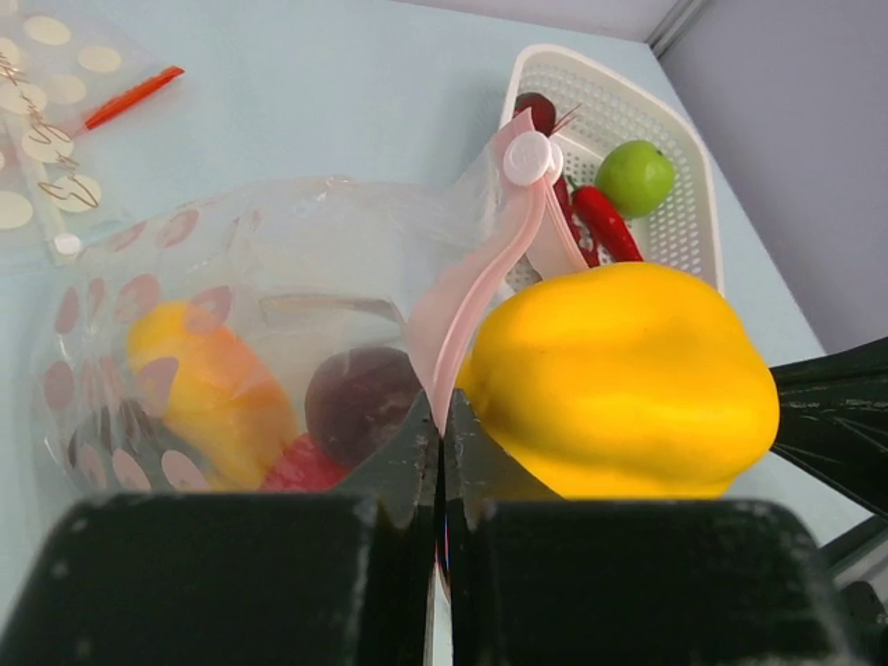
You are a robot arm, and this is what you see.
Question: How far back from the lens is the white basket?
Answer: 559 mm

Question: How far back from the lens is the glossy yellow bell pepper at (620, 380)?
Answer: 133 mm

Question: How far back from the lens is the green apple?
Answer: 548 mm

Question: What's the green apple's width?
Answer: 74 mm

